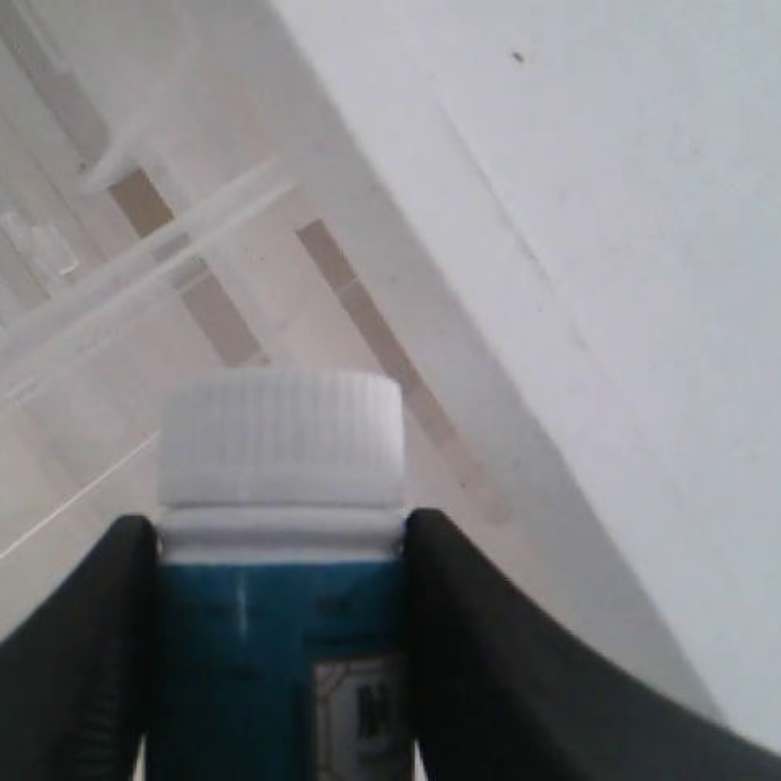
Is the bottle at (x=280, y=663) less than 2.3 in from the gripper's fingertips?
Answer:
yes
